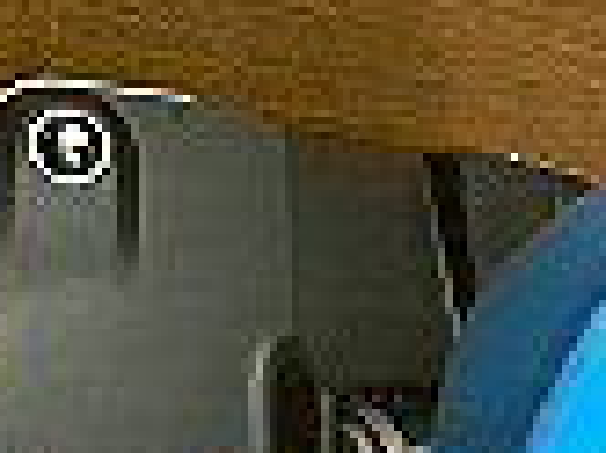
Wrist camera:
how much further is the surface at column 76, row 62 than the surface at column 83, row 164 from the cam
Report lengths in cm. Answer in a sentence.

It's 30.7 cm deeper.

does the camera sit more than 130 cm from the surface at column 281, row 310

No.

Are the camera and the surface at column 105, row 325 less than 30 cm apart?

No.

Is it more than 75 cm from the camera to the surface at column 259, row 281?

No.

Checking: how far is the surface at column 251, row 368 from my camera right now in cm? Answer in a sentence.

It's roughly 49.6 cm from the lens.

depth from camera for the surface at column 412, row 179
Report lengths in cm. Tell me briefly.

Roughly 69.7 cm.

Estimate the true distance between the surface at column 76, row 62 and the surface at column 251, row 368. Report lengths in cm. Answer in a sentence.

They're about 47.7 cm apart.

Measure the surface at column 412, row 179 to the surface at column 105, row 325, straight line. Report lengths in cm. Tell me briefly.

roughly 36.2 cm

